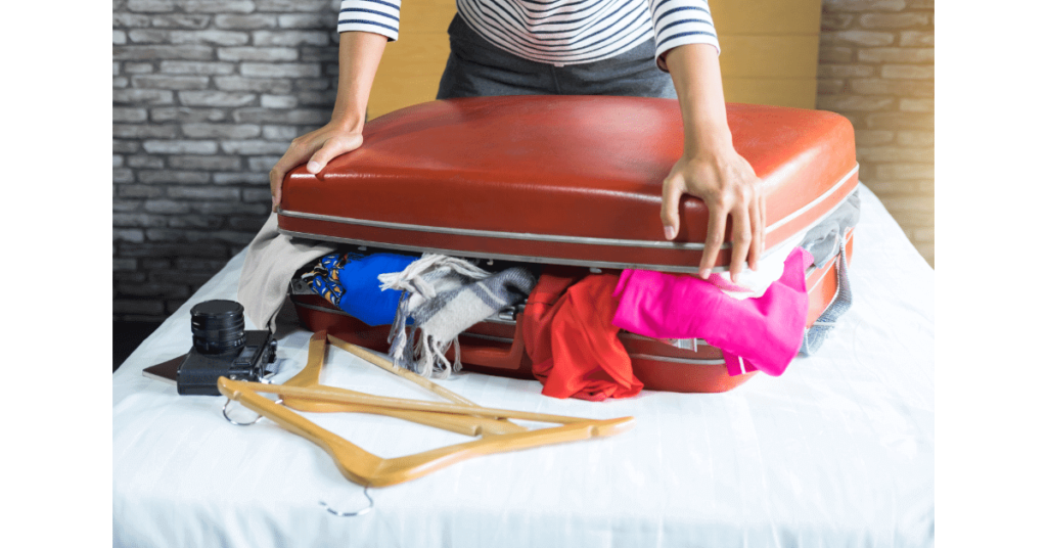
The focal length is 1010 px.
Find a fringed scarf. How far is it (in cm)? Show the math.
Pixel: (445, 308)
Edges: (391, 346), (525, 268)
Size in the image = sqrt((525 - 391)**2 + (346 - 268)**2) = 155 px
True size ~ 17.3 cm
Depth = focal length * true size / size in the image = 1010 * 17.3 / 155 = 112.7 cm
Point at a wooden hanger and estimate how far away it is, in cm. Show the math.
Pixel: (406, 410)
Edges: (218, 387), (626, 428)
Size in the image = sqrt((626 - 218)**2 + (428 - 387)**2) = 410 px
True size ~ 41.0 cm
Depth = focal length * true size / size in the image = 1010 * 41.0 / 410 = 101.0 cm
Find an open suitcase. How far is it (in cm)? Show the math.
Pixel: (562, 204)
Edges: (277, 213), (856, 187)
Size in the image = sqrt((856 - 277)**2 + (213 - 187)**2) = 580 px
True size ~ 66.6 cm
Depth = focal length * true size / size in the image = 1010 * 66.6 / 580 = 116.0 cm
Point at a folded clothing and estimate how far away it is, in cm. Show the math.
Pixel: (721, 314)
Edges: (620, 302), (804, 323)
Size in the image = sqrt((804 - 620)**2 + (323 - 302)**2) = 185 px
True size ~ 19.5 cm
Depth = focal length * true size / size in the image = 1010 * 19.5 / 185 = 106.5 cm
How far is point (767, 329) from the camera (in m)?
1.055
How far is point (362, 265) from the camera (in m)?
1.194
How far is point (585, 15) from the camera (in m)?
1.523
